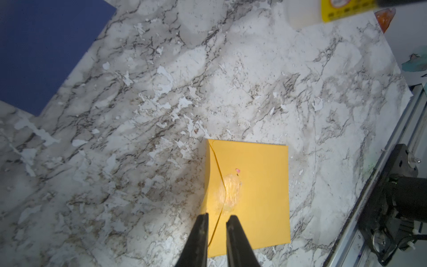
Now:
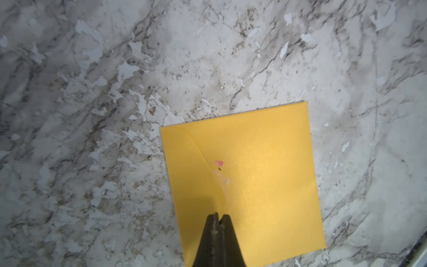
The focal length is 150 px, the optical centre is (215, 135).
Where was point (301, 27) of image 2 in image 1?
[281, 100]
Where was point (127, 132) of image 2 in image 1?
[177, 142]
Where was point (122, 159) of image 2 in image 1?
[171, 160]
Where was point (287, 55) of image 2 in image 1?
[273, 113]
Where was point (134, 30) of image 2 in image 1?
[193, 80]
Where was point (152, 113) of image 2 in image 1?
[195, 132]
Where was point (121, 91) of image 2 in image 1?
[178, 114]
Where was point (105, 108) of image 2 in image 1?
[166, 123]
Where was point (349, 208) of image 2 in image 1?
[303, 212]
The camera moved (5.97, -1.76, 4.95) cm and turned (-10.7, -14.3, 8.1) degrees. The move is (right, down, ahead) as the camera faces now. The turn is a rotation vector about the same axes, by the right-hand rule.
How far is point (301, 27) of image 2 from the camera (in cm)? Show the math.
Same point in image 1: (281, 100)
Lens distortion: small, but non-square pixels can throw off triangulation
Estimated depth ≈ 11.3 cm
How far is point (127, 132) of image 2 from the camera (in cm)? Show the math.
Same point in image 1: (177, 142)
Lens distortion: small
Without the rotation = (177, 142) rotated by (10.7, 14.3, -8.1) degrees = (214, 117)
Shift in x = 214 - 127 = 87 px
Pixels from centre = 214 - 215 = -1 px
Depth = (focal length × move right - pixels from centre × move ahead) / shift = (150 × 5.97 - (-1) × 4.95) / 87 = (895.5 - (-4.95)) / 87 = 900.45 / 87 = 10.3 cm
